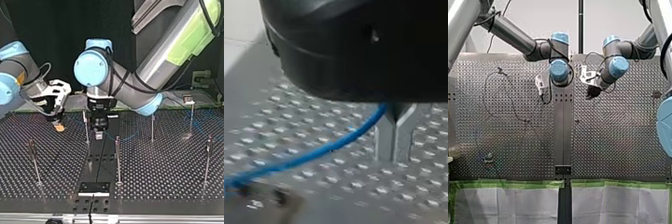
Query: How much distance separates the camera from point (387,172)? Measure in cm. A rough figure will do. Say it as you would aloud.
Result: Thirty-two centimetres
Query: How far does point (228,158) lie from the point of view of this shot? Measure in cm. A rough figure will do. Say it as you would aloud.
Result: Thirty-three centimetres
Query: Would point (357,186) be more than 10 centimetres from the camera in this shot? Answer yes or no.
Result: Yes
